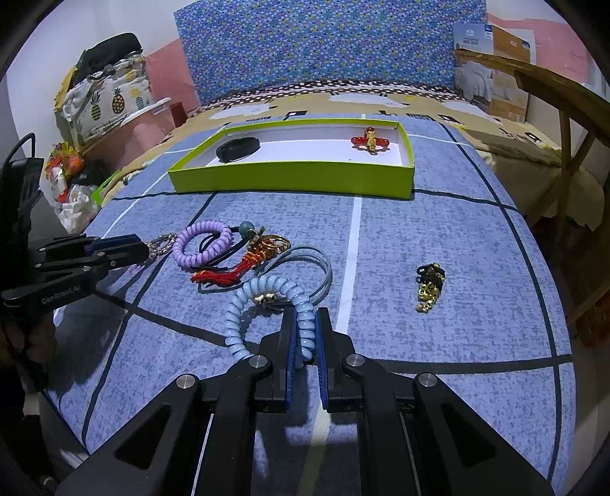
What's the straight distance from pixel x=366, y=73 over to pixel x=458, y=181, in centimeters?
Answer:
The distance is about 131.2 centimeters.
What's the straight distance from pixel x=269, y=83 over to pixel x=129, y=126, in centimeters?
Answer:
The distance is about 86.7 centimeters.
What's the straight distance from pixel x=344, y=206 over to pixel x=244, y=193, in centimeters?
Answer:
The distance is about 10.5 centimeters.
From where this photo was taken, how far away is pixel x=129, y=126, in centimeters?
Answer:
75.4 centimeters or so.
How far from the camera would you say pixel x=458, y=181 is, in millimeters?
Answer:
The camera is 209 millimeters from pixel x=458, y=181.
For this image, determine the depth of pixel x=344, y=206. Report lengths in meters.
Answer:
I'd say 0.199 meters.
